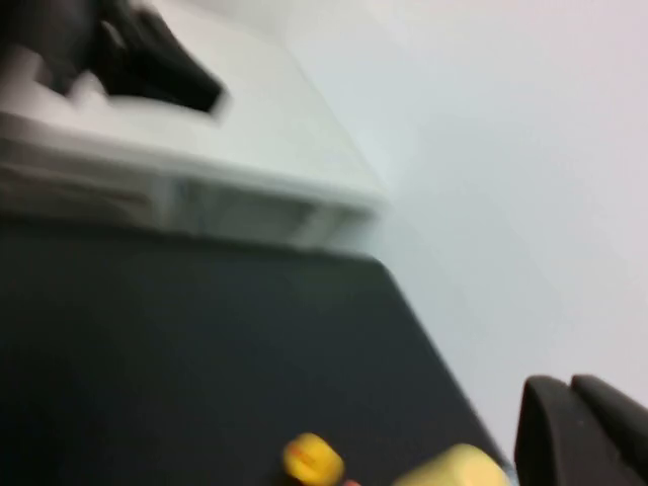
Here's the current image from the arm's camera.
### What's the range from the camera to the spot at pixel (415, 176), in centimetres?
approximately 93.8 cm

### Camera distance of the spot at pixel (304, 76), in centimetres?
approximately 121.1 cm

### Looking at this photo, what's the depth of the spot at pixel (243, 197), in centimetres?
approximately 103.0 cm

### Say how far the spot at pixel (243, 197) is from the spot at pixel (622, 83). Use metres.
approximately 0.584 m

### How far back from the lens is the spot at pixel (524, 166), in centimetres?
approximately 78.7 cm

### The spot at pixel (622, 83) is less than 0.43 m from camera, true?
no

